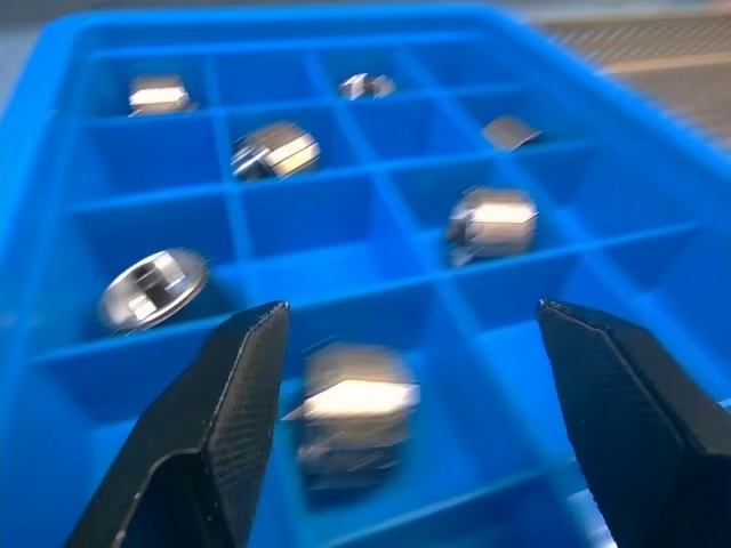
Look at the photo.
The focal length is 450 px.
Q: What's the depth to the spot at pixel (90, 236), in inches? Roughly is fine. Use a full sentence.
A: The spot at pixel (90, 236) has a depth from the camera of 6 in.
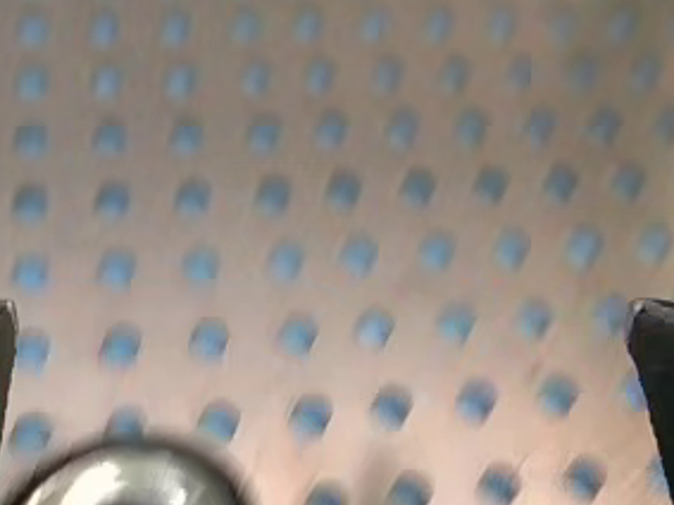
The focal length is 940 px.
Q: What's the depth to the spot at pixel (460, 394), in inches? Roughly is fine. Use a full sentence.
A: The spot at pixel (460, 394) has a depth from the camera of 7 in.
